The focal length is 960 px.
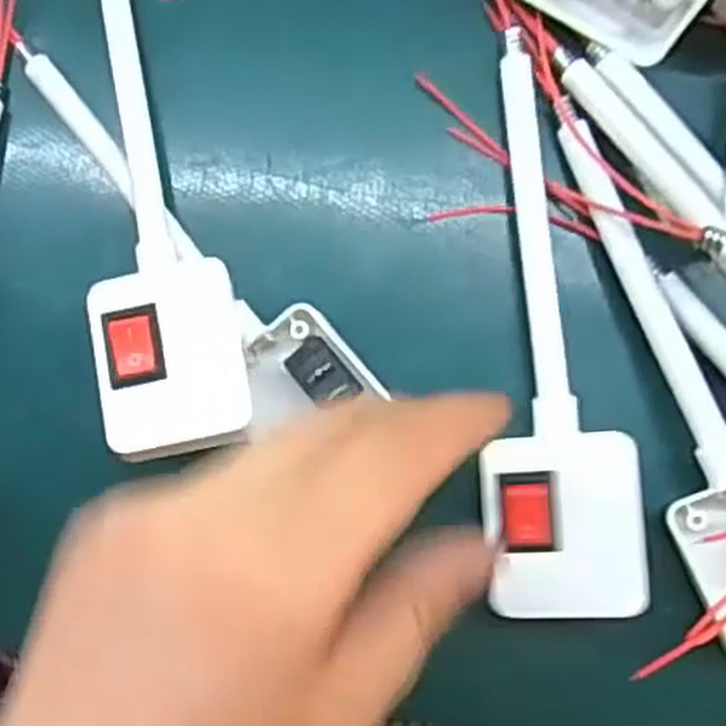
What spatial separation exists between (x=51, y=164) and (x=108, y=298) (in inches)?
2.69

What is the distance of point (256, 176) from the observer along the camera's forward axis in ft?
0.916

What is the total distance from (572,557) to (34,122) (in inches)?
7.91

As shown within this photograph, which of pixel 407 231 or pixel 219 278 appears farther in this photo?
pixel 407 231

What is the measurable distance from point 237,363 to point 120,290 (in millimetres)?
38

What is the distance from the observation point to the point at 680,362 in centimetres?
26.9

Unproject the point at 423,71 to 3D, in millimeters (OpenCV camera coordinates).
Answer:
(15, -82, 287)

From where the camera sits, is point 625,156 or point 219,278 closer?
point 219,278

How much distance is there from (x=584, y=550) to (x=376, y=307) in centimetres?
8.6

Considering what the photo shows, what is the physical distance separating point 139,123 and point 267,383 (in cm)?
8.1

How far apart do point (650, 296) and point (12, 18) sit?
196 mm

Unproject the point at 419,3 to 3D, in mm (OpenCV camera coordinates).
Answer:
(14, -101, 289)

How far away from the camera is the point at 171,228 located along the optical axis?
0.264 meters

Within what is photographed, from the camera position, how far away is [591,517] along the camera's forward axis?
0.255m

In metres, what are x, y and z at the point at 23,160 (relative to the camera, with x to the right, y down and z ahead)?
(-0.103, -0.061, 0.286)

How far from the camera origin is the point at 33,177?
0.940 ft

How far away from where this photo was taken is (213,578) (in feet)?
0.524

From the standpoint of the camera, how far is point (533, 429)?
0.269 m

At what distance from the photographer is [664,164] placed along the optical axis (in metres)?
0.273

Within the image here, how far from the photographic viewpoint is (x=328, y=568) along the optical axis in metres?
0.165
